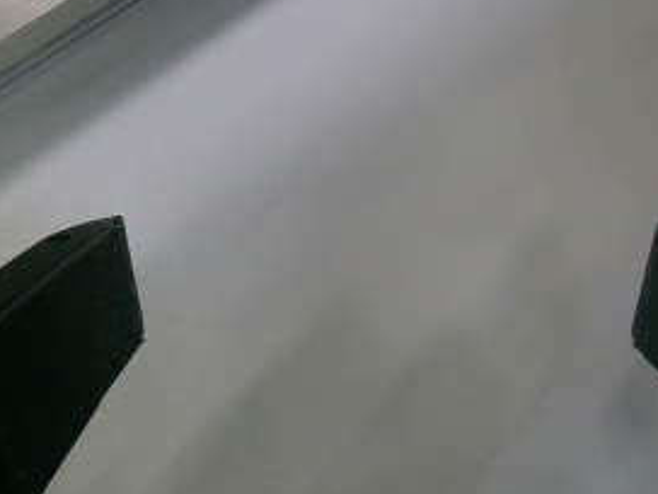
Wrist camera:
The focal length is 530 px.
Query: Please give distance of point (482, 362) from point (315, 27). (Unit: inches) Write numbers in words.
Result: five inches
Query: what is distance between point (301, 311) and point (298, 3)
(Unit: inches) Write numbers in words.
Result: five inches
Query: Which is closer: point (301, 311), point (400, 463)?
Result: point (400, 463)
